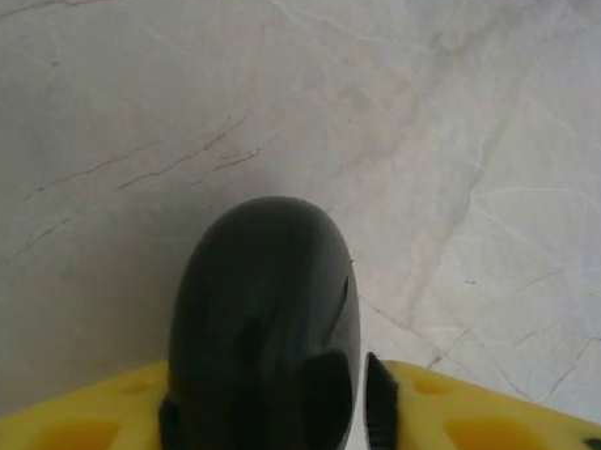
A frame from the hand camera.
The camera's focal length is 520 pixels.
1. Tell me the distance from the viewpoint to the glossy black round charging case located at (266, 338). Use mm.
Measured from the camera, the glossy black round charging case located at (266, 338) is 69 mm away.
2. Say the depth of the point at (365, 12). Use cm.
The point at (365, 12) sits 11.5 cm from the camera.
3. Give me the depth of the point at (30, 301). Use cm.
The distance from the camera to the point at (30, 301) is 8.4 cm.
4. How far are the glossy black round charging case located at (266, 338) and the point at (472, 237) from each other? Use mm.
Measured point to point, the glossy black round charging case located at (266, 338) and the point at (472, 237) are 94 mm apart.
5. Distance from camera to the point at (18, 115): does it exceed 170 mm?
no
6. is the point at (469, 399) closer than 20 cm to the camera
yes
